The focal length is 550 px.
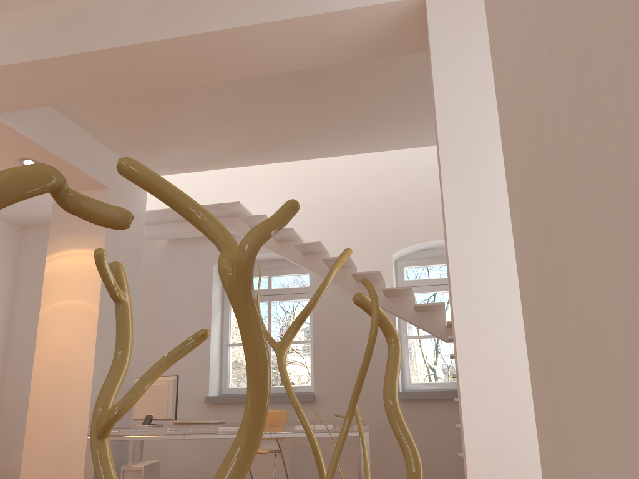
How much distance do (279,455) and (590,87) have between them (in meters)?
6.63

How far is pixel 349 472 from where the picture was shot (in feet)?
20.0

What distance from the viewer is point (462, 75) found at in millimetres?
2773

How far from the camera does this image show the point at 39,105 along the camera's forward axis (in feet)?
12.9

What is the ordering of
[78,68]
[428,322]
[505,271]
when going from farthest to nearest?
[428,322] → [78,68] → [505,271]

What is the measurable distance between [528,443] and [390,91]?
3125 millimetres

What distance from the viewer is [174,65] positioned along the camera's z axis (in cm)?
349

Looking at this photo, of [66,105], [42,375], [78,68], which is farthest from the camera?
[42,375]

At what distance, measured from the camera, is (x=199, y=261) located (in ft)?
23.6

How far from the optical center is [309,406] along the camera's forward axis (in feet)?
21.0

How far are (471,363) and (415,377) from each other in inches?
239

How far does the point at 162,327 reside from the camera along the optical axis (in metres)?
7.04

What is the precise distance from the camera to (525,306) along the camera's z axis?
15.7 inches

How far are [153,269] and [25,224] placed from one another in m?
2.12

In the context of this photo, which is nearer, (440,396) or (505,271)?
(505,271)

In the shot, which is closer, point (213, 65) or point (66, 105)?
point (213, 65)

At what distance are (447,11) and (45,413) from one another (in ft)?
15.3

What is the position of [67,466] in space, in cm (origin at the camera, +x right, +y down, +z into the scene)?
(-219, 197, 480)

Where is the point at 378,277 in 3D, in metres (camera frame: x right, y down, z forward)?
(0.61, 0.39, 5.69)

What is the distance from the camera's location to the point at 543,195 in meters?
0.30

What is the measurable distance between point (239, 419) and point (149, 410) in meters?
1.85

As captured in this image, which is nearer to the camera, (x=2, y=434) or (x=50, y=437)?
(x=50, y=437)

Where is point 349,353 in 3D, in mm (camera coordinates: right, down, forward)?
(345, 1327, 6450)
